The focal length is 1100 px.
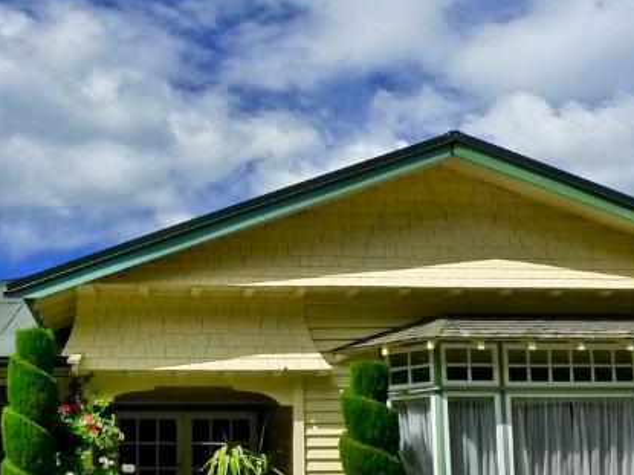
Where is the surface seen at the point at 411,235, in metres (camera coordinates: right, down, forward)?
(1.00, -0.01, 11.88)

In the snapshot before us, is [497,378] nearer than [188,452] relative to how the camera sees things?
Yes

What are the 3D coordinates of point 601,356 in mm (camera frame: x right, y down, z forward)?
(2855, 1217, 11347)

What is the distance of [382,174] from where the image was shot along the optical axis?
11508mm

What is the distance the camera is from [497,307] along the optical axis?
12.0m

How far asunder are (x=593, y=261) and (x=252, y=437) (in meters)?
4.55

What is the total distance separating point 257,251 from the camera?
11535mm

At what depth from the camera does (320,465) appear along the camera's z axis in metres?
11.4

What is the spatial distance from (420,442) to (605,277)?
106 inches

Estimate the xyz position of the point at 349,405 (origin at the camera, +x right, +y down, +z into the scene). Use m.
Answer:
(0.31, 1.64, 10.69)

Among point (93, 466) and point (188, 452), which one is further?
point (188, 452)

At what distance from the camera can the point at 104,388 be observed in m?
11.2

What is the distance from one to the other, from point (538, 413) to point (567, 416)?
30cm

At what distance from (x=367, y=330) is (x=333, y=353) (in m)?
0.45

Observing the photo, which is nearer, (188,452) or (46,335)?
(46,335)

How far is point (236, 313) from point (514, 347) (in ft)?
9.43

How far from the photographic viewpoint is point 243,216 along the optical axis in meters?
11.2

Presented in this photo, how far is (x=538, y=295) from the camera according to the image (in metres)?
11.9

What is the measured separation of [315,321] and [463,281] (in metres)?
1.61

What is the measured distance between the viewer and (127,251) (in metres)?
11.0

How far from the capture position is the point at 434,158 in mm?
11584
